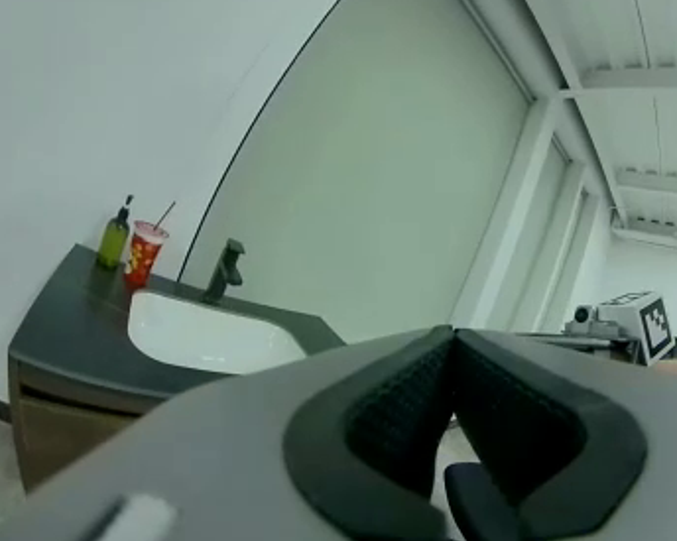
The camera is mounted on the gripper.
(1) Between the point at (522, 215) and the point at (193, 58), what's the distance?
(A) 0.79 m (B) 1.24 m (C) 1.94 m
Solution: (C) 1.94 m
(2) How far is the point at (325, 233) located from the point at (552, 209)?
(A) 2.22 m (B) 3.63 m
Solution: (A) 2.22 m
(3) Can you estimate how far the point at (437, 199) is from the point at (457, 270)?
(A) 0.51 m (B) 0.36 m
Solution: (A) 0.51 m
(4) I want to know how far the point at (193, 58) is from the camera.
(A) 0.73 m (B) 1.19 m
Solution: (A) 0.73 m
